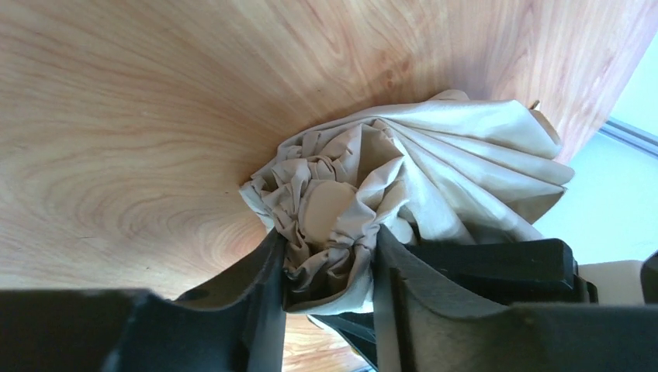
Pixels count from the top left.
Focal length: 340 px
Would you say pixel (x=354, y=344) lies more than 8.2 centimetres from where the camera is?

Yes

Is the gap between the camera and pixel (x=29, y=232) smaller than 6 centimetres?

No

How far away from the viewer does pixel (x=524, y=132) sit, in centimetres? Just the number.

17.2

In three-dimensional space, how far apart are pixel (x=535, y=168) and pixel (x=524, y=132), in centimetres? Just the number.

2.0

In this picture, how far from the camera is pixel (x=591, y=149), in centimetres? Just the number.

78.7

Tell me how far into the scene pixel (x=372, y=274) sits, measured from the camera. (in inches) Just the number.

5.0

